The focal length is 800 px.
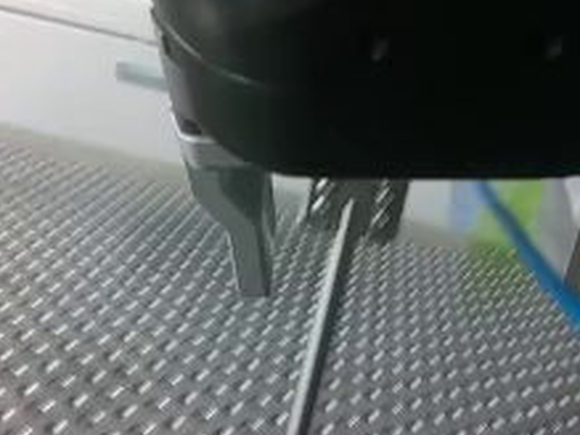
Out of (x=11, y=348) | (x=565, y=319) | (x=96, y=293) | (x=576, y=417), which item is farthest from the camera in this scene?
(x=565, y=319)

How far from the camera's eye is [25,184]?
55.8 centimetres

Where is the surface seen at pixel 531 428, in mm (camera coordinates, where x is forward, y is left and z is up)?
(374, -115, -100)

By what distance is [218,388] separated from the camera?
1.167 feet

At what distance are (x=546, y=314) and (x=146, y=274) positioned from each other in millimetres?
259

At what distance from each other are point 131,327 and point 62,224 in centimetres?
13.7

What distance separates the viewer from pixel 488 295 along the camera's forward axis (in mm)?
531

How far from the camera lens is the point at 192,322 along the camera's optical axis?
1.347 ft

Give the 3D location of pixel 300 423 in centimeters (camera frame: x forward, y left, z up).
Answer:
(27.9, -0.4, -7.2)

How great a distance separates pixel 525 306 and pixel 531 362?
0.087m

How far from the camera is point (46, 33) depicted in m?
1.127

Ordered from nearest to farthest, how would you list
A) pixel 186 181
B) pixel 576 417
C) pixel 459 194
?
pixel 576 417 < pixel 186 181 < pixel 459 194

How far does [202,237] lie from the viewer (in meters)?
0.529

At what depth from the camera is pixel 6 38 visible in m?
1.135

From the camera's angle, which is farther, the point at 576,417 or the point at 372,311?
the point at 372,311

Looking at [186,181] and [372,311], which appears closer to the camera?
[372,311]

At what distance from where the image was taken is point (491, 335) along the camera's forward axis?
0.470 metres

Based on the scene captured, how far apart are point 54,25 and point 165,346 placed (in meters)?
0.843

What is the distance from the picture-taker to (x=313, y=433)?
335 mm

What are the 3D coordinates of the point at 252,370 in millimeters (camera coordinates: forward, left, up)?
(377, 17, -72)

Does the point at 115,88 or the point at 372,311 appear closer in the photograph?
the point at 372,311

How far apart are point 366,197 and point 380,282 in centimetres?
26.9

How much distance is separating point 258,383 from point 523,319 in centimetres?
21.5
